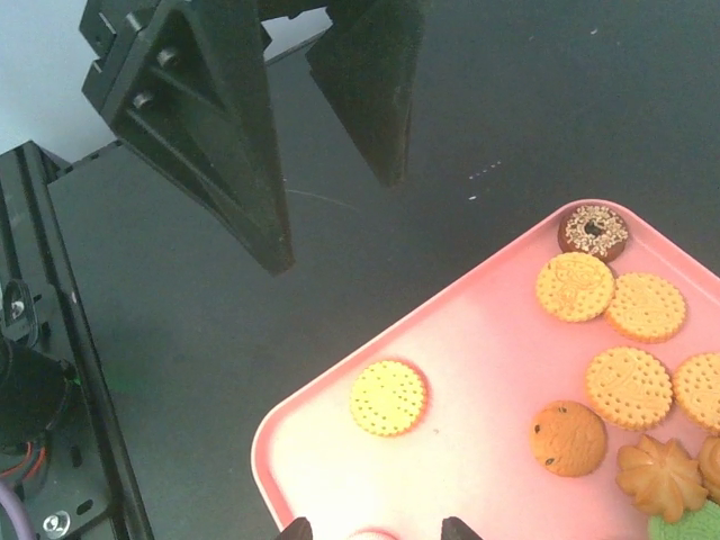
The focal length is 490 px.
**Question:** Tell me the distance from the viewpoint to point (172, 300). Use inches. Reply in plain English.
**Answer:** The camera sees point (172, 300) at a depth of 15.1 inches.

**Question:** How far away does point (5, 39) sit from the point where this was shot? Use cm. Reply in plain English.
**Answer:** Point (5, 39) sits 45.0 centimeters from the camera.

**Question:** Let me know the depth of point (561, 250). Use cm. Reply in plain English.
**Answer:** From the lens, point (561, 250) is about 34.1 centimeters away.

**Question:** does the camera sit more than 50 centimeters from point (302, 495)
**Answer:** No.

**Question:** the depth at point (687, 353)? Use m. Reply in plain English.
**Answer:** The range from the camera to point (687, 353) is 0.291 meters.

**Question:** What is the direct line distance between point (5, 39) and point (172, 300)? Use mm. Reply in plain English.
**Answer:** Going straight from point (5, 39) to point (172, 300) covers 305 millimeters.

